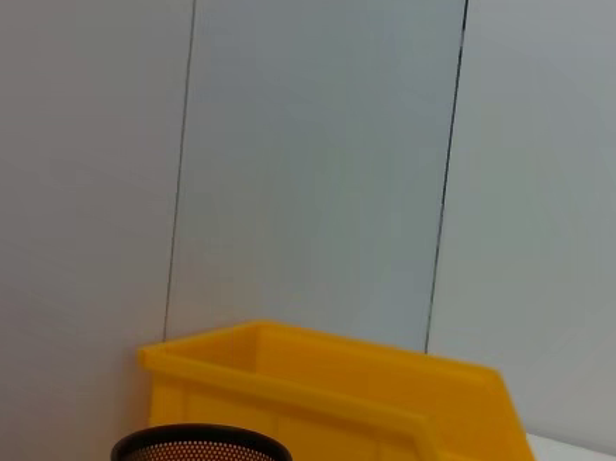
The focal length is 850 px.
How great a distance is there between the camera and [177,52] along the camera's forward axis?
0.529 metres

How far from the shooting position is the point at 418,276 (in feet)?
2.858

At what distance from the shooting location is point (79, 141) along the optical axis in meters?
0.473

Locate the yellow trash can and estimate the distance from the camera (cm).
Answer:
[360,442], 45.3 cm

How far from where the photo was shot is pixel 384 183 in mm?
780

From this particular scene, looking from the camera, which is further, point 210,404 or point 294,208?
point 294,208

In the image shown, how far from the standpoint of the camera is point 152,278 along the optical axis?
537 millimetres

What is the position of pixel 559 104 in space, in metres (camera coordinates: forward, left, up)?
(0.822, -0.243, 0.122)

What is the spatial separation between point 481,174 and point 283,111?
1.000 ft

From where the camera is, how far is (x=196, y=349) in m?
0.556

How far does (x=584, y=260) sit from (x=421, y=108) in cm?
21.4

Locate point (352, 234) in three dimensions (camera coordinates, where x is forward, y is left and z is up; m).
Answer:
(0.744, -0.039, -0.003)

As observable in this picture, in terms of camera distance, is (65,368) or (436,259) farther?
(436,259)

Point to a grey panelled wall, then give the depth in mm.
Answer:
(319, 89), 667 mm

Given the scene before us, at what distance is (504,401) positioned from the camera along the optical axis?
549 mm

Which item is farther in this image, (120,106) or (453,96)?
(453,96)

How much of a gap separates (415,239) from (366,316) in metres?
0.110

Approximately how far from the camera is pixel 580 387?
82.4 cm

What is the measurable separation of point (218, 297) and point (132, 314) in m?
0.085
